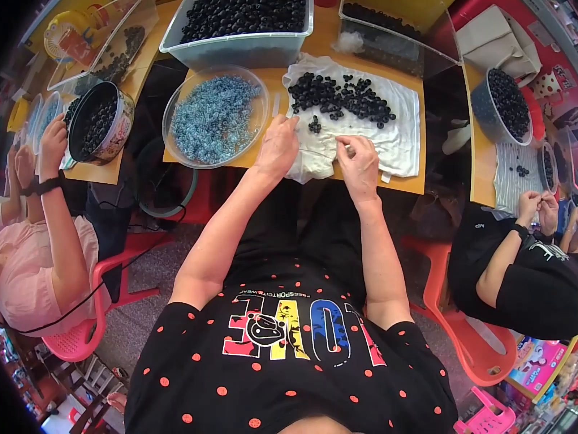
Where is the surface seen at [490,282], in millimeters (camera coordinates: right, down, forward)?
(471, 161, 350)

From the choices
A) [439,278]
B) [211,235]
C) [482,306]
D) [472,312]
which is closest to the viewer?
[211,235]

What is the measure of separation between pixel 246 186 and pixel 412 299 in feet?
3.483

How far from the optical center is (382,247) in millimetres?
373

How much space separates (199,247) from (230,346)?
17.3 centimetres

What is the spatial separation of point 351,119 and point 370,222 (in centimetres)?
22.7

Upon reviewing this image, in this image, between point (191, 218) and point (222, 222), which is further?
point (191, 218)

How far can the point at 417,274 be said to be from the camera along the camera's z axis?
92.0cm

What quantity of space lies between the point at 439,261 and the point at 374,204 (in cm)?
53.8

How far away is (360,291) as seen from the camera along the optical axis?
0.451m

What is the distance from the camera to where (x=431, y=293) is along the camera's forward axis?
65.8cm

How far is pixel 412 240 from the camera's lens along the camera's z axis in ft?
3.083

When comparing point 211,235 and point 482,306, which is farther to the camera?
point 482,306

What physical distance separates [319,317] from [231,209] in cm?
20.8

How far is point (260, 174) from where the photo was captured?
351 millimetres

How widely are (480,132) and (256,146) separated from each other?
0.571m

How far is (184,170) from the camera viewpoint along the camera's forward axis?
2.182 feet

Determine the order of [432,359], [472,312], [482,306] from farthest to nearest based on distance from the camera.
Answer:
[472,312] → [482,306] → [432,359]

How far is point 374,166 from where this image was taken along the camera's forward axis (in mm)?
367

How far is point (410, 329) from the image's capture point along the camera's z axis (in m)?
0.277

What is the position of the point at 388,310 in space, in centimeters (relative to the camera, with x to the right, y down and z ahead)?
(17.3, 16.8, 34.2)

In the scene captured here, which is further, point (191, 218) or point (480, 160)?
point (191, 218)

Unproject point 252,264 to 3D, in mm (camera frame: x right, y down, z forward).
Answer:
(-76, 95, 441)
